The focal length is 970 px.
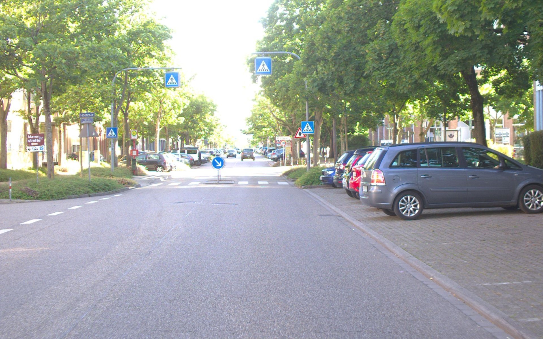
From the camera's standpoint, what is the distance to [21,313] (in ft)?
31.3

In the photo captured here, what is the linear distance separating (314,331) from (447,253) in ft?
20.4

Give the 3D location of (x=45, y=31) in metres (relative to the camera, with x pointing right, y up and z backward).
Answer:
(-8.81, 5.26, -38.00)

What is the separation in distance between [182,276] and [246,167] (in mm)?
35507

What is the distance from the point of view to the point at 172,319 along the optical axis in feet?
29.7

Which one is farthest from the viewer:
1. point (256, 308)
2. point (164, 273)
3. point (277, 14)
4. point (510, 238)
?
point (277, 14)

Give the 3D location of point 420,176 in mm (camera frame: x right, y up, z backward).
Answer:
(3171, -216, -20335)

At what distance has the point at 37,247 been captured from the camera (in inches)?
661

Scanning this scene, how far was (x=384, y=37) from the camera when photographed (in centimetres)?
3348

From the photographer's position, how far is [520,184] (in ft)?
67.2

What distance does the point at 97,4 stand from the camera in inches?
1505

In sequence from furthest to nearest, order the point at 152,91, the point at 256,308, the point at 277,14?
the point at 152,91 → the point at 277,14 → the point at 256,308

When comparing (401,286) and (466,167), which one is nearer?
(401,286)

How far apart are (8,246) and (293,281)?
24.0 feet

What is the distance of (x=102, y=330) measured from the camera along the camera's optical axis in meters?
8.29

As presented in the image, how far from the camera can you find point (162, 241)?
17.0 meters

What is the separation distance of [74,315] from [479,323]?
380 cm

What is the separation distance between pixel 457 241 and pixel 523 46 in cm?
1260

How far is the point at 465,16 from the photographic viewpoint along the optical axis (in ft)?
52.3

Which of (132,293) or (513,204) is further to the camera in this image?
(513,204)

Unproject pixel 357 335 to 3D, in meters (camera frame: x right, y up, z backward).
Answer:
(0.75, -1.44, -8.27)

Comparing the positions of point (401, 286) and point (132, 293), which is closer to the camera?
point (132, 293)

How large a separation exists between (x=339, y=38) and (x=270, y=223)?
15868 mm
